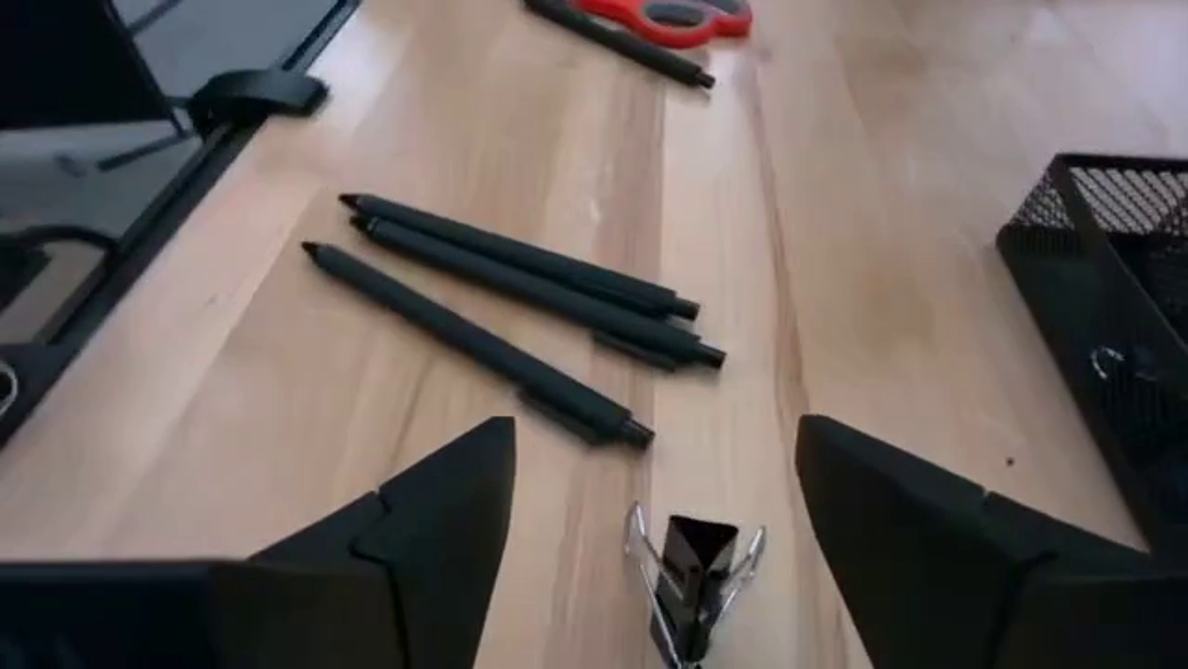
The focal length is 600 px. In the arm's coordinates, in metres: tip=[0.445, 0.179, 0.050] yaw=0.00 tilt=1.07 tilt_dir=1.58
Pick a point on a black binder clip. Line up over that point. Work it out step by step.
Black binder clip: pixel (697, 565)
Spot straight below the gripper: (641, 553)
Offset right in the picture ≈ 0.009 m
Offset up in the picture ≈ -0.014 m
Picture right, in the arm's axes = (cos(yaw), sin(yaw)) = (cos(0.00), sin(0.00)) = (1.000, 0.000)
Picture up, in the arm's axes = (-sin(yaw), cos(yaw)) = (0.000, 1.000)
Move = offset right × picture right + offset up × picture up = 0.009 × (1.000, 0.000) + (-0.014) × (0.000, 1.000) = (0.009, -0.014) m
Goal = tip + move = (0.445, 0.179) + (0.009, -0.014) = (0.454, 0.165) m
Distance to move = √(0.009² + (-0.014)²) = 0.017 m
Already lined up (within 0.02 m)? 0.017 < 0.02, so yes
